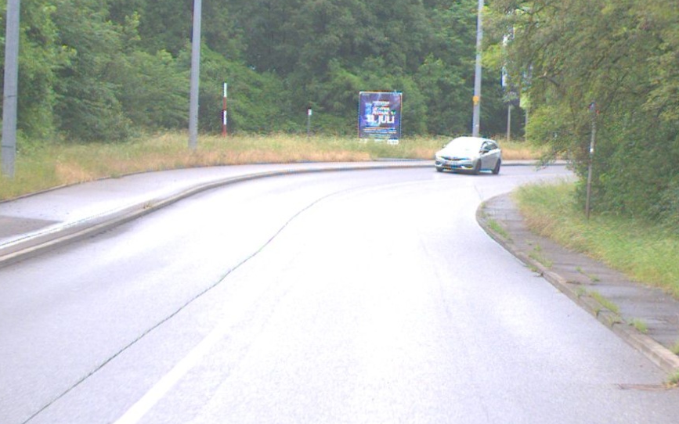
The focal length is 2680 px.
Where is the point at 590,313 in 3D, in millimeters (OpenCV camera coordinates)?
(2836, 1142, 30293)

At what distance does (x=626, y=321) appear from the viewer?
2842cm

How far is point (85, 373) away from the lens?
20.3 m

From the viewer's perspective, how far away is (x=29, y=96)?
201 feet

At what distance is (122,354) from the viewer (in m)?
22.1

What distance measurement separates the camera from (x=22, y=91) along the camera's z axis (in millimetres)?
74066

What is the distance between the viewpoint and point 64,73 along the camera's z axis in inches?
2968

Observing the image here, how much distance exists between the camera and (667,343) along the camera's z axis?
24393 millimetres

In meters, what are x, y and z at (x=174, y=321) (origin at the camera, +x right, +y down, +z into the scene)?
(-1.64, 1.08, 26.71)

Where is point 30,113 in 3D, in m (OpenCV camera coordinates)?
(-7.00, -2.21, 61.17)

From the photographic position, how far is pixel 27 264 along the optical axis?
118 ft

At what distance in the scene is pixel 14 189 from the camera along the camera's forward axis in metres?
55.0
